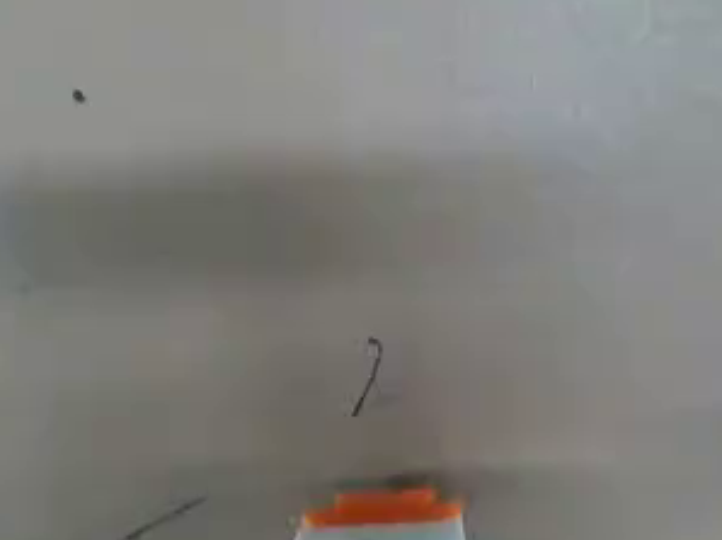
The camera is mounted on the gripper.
Does point (73,306) sit beyond the 20 inches mark from the camera? -> no
What depth does the camera see point (534,357) at? -> around 9.1 inches
Does point (408,463) lie beyond 6 inches of the camera? -> yes
Point (328,371) — depth? -> around 9.3 inches
From the camera, how far is point (352,260)? -> around 9.1 inches
Quick check: how far is point (243,66) from point (73,306)? -> around 2.9 inches
Estimate the distance that separates point (611,163) and point (408,463). -> around 3.6 inches
